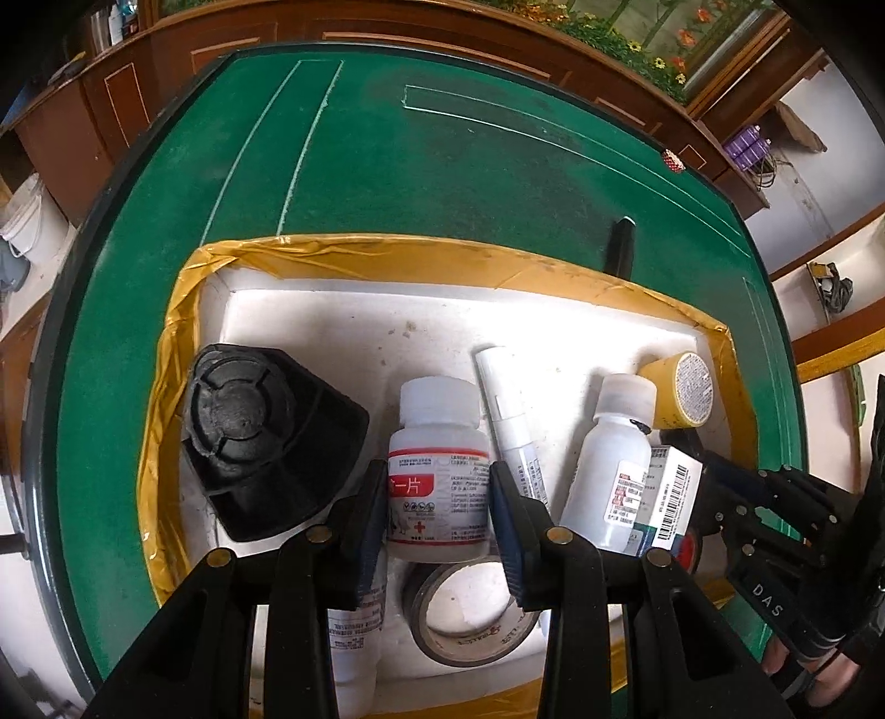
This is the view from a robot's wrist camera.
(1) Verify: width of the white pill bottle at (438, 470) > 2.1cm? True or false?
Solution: true
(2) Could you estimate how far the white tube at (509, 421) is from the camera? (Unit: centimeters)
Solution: 14.2cm
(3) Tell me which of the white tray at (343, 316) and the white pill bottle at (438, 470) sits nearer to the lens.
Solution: the white pill bottle
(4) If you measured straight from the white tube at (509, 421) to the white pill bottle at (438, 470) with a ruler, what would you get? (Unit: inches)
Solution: 2.1in
